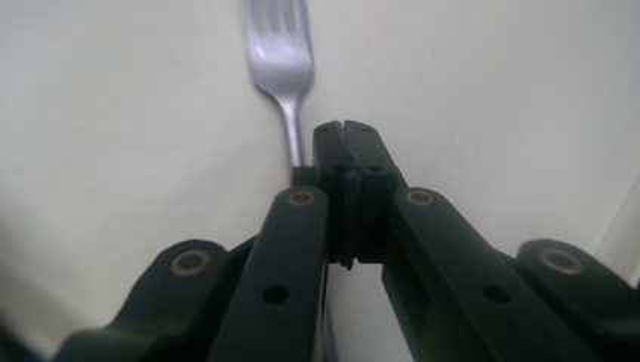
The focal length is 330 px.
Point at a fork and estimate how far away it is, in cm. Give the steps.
Location: (283, 68)
Opposite edges: (256, 85), (314, 77)
Size in the image = √((314 - 256)² + (85 - 77)²) = 59 px
Real size ≈ 2.2 cm
Distance = focal length · real size / size in the image = 330 · 2.2 / 59 = 12.3 cm
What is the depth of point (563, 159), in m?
0.145
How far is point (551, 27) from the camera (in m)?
0.147
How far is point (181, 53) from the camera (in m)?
0.115
